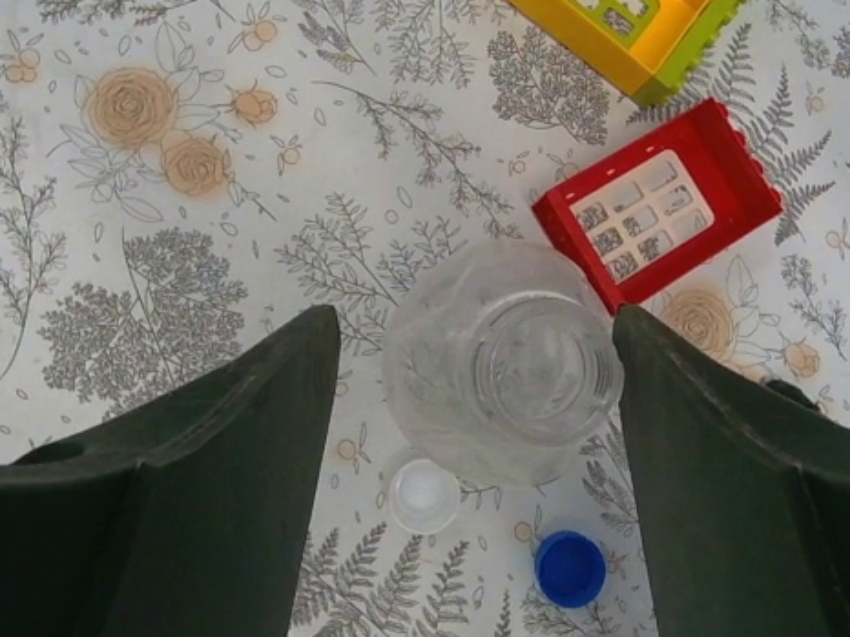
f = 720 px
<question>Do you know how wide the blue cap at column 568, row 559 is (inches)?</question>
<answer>It's about 1.2 inches across.</answer>
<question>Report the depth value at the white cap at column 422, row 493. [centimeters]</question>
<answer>I'd estimate 32.0 centimeters.</answer>
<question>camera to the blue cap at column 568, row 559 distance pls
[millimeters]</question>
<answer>I'd say 315 millimeters.</answer>
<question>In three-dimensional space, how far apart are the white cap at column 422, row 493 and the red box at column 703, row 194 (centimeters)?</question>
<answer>~19.8 centimeters</answer>
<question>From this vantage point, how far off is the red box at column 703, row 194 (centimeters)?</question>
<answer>36.2 centimeters from the camera.</answer>
